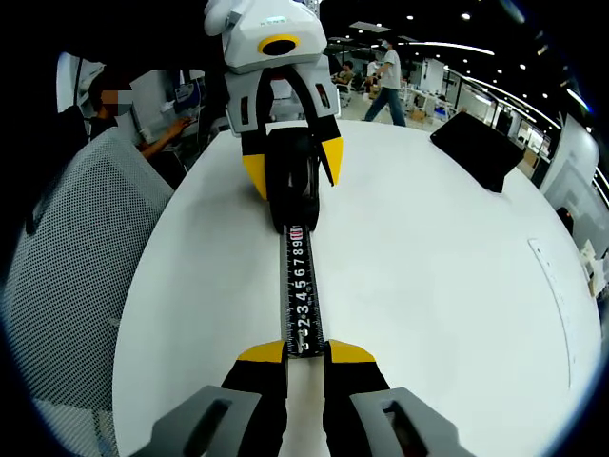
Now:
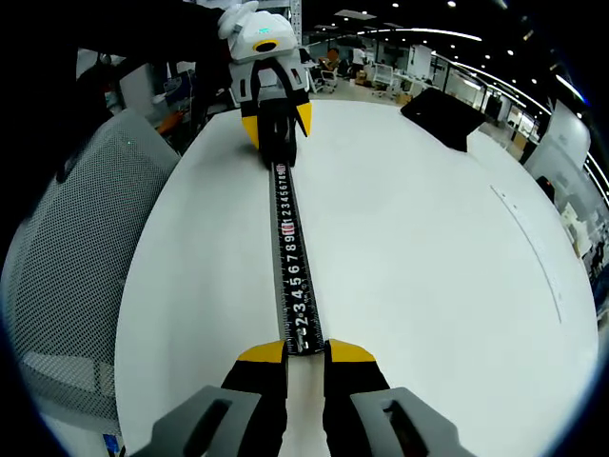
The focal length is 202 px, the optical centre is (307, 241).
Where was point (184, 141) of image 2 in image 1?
[191, 153]
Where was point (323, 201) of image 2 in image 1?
[354, 297]
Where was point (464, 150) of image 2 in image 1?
[500, 192]
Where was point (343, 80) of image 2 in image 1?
[356, 94]
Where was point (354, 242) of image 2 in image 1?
[391, 363]
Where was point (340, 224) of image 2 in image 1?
[375, 337]
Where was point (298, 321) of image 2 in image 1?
moved
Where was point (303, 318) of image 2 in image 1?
moved
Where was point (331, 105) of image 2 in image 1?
[355, 127]
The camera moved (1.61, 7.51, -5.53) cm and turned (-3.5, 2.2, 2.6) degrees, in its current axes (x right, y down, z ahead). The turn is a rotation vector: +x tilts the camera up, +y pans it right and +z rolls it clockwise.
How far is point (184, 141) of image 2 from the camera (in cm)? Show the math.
Match in image 1: (191, 153)
Lens distortion: too large to triangulate
Estimated depth: about 107.3 cm
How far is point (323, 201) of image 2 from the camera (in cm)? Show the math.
Match in image 1: (354, 297)
Lens distortion: small
Corrected for the turn = (354, 297) rotated by (3.5, -2.2, -2.6) degrees = (347, 282)
Disparity in y = 282 - 201 = 81 px
Pixels from centre = 282 - 241 = 41 px
Depth = (focal length * move down - pixels from centre * move ahead) / disparity = (202 * 7.51 - 41 * (-5.53)) / 81 = (1517.02 - (-226.73)) / 81 = 1743.75 / 81 = 21.5 cm
